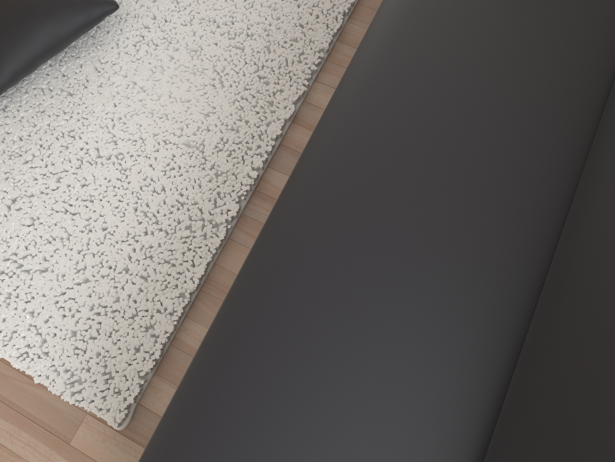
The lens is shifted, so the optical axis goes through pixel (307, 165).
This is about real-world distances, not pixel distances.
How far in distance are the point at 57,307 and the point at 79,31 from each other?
886 millimetres

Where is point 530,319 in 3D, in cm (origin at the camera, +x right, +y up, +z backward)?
(43, -30, -103)

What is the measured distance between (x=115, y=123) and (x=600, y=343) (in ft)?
4.84

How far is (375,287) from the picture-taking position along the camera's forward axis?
1.06 meters

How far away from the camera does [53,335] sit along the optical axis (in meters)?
1.50

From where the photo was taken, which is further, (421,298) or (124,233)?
(124,233)

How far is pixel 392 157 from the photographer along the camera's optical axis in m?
1.16

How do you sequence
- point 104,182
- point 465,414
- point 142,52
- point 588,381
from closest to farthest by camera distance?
point 588,381
point 465,414
point 104,182
point 142,52

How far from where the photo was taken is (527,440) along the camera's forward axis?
0.87 metres

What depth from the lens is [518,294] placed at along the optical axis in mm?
1044

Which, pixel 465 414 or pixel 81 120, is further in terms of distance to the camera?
pixel 81 120

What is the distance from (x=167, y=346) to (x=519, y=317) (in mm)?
961

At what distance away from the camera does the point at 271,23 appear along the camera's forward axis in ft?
6.00

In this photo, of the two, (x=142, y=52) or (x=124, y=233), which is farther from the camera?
(x=142, y=52)

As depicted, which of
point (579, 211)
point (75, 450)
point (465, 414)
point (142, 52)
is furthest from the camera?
point (142, 52)

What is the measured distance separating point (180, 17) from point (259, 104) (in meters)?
0.46

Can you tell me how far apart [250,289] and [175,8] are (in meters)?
1.19

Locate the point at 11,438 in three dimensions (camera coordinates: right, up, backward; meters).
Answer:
(-0.81, -0.75, -1.45)

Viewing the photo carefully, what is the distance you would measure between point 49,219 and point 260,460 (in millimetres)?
1032

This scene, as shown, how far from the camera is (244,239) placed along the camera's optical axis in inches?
63.2

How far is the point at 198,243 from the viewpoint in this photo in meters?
1.57

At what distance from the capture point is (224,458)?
0.97 meters

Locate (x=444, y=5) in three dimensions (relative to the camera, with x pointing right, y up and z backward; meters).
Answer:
(0.34, 0.39, -1.29)
